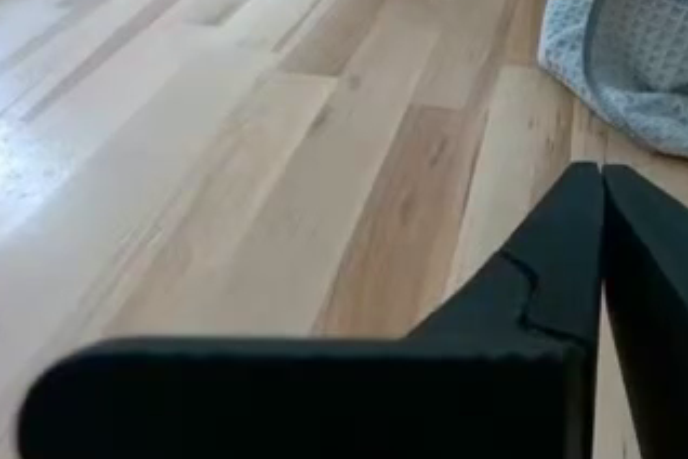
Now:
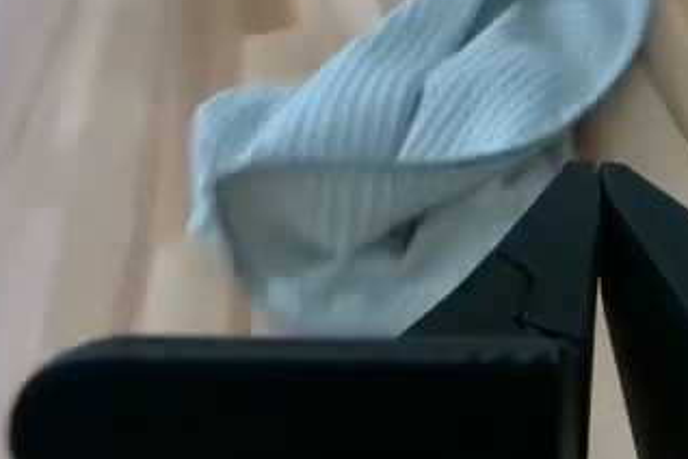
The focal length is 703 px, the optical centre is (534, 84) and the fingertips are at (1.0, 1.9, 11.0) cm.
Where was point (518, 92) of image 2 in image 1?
out of view
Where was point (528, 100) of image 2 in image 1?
out of view
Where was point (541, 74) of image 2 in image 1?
out of view
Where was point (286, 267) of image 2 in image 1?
[617, 84]
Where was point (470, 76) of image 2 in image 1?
out of view
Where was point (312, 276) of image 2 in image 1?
[637, 95]
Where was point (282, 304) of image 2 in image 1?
[612, 100]
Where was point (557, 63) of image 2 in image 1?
out of view
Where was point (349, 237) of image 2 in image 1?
[673, 79]
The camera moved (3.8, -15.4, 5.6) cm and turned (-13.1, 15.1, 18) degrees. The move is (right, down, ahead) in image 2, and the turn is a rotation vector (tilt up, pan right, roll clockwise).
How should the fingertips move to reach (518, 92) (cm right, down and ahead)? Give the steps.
Same point in image 1: out of view, so can't triangulate
Estimated depth ≈ 34.4 cm
Right of the camera = (x − centre x) × depth / focal length = (518 − 534) × 34.4 / 703 = -0.8 cm
Down from the camera = (y − centre y) × depth / focal length = (92 − 84) × 34.4 / 703 = 0.4 cm
From the fingertips = (right, down, depth) − fingertips = (-0.8, 0.4, 34.4) − (1.0, 1.9, 11.0) = (-1.8, -1.5, 23.4) cm
Between the fingers? no
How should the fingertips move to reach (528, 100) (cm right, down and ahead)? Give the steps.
Same point in image 1: out of view, so can't triangulate
Estimated depth ≈ 33.8 cm
Right of the camera = (x − centre x) × depth / focal length = (528 − 534) × 33.8 / 703 = -0.3 cm
Down from the camera = (y − centre y) × depth / focal length = (100 − 84) × 33.8 / 703 = 0.8 cm
From the fingertips = (right, down, depth) − fingertips = (-0.3, 0.8, 33.8) − (1.0, 1.9, 11.0) = (-1.3, -1.1, 22.8) cm
Between the fingers? no
